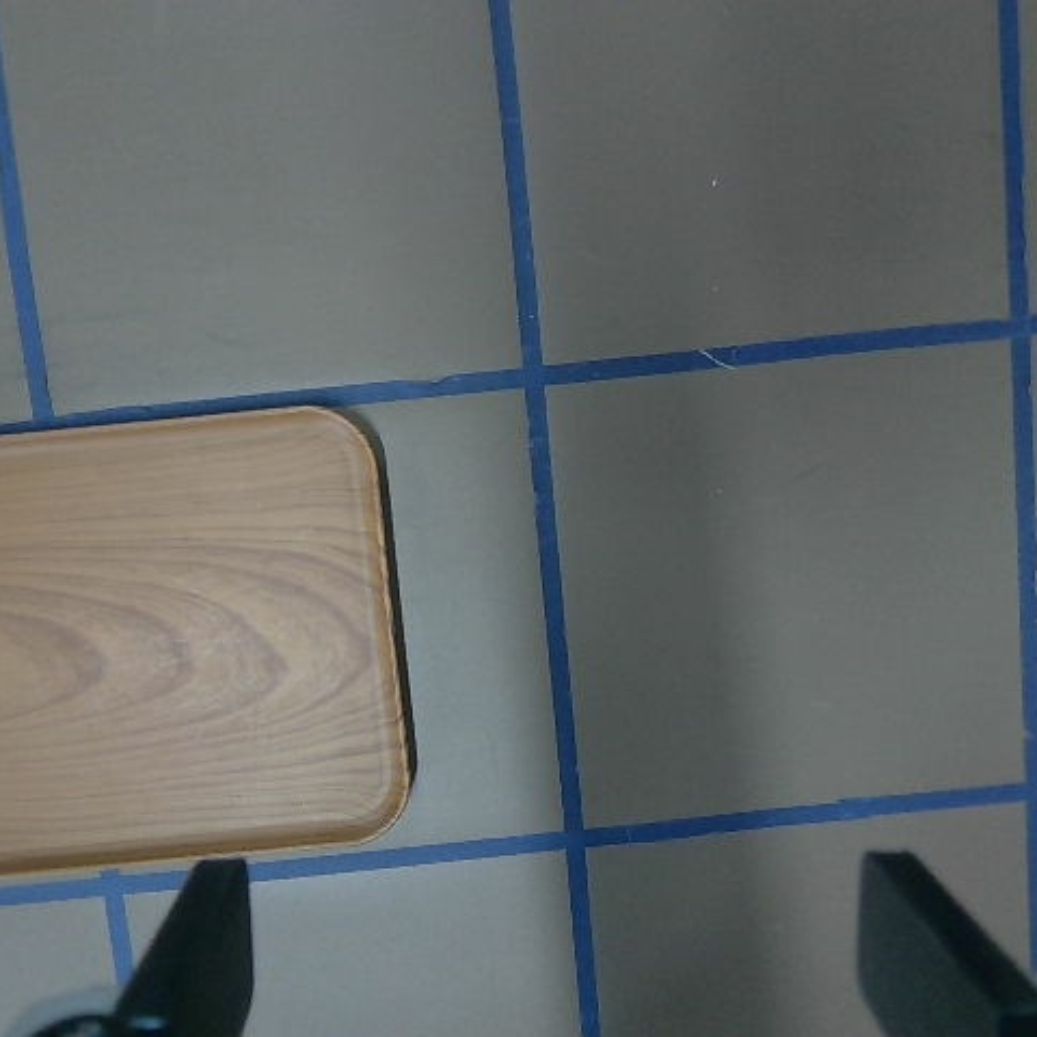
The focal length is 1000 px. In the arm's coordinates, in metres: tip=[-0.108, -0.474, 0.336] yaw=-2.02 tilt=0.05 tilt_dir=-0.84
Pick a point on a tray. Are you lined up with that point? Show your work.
Tray: pixel (78, 647)
Where the gripper would land: (488, 589)
Error right in the picture ≈ -0.208 m
Error up in the picture ≈ -0.024 m
Picture right, in the arm's axes = (cos(yaw), sin(yaw)) = (cos(-2.02), sin(-2.02)) = (-0.434, -0.901)
Picture up, in the arm's axes = (-sin(yaw), cos(yaw)) = (0.901, -0.434)
Move = error right · picture right + error up · picture up = -0.208 · (-0.434, -0.901) + (-0.024) · (0.901, -0.434) = (0.069, 0.198) m
New position = tip + move = (-0.108, -0.474) + (0.069, 0.198) = (-0.039, -0.276) m
Distance to move = √(0.069² + 0.198²) = 0.210 m
Lined up (within 0.02 m)? 0.210 ≥ 0.02, so no
